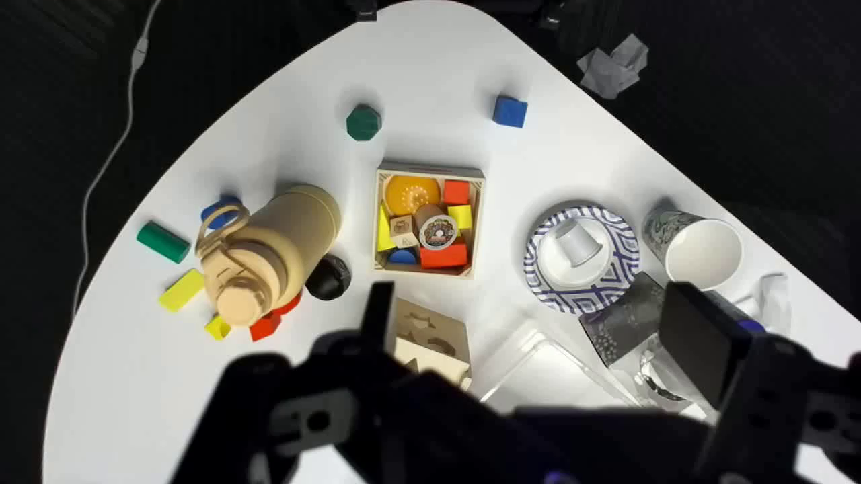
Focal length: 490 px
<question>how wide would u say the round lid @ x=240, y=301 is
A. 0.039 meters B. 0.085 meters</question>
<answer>A</answer>
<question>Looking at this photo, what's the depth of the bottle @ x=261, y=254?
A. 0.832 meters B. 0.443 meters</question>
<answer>B</answer>
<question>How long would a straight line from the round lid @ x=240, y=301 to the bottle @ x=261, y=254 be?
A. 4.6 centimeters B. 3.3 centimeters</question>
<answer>A</answer>
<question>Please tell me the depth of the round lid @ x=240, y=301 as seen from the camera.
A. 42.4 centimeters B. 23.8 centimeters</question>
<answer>A</answer>
